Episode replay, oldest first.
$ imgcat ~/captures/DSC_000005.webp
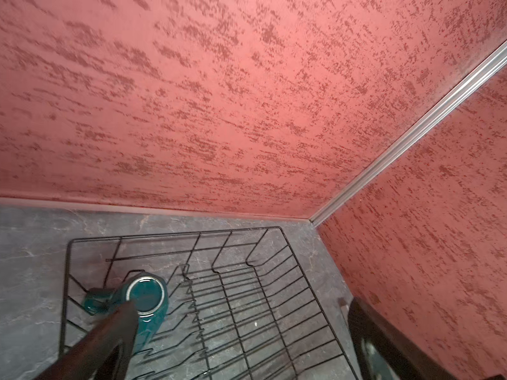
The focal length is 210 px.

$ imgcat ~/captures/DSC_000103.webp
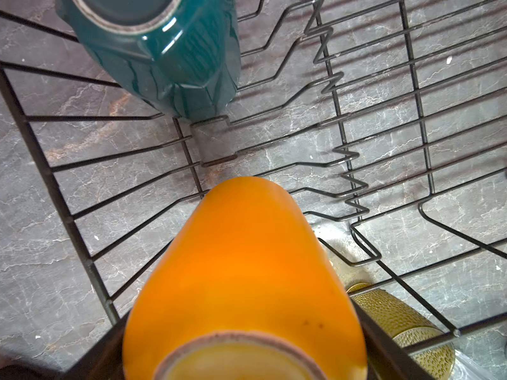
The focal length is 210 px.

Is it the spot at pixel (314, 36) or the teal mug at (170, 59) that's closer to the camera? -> the teal mug at (170, 59)
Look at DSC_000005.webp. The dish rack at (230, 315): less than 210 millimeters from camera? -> nope
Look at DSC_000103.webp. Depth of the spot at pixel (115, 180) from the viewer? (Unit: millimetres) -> 215 millimeters
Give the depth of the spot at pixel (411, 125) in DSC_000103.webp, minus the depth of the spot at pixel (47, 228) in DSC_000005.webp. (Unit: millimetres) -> -133 millimeters
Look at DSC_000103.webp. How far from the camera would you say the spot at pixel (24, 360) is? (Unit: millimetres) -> 239 millimeters
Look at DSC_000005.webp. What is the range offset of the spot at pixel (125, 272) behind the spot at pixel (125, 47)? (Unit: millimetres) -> 120 millimeters
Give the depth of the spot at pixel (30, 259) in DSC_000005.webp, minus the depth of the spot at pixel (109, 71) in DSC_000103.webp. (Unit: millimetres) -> 245 millimeters
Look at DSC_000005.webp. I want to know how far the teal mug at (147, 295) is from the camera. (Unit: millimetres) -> 277 millimeters
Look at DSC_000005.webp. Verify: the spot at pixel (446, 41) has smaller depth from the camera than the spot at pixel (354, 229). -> yep
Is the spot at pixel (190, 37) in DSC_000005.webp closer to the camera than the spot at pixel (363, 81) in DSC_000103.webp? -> nope
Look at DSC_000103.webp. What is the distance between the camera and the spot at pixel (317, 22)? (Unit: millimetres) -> 212 millimeters
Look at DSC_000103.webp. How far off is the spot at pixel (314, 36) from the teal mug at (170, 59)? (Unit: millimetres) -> 183 millimeters
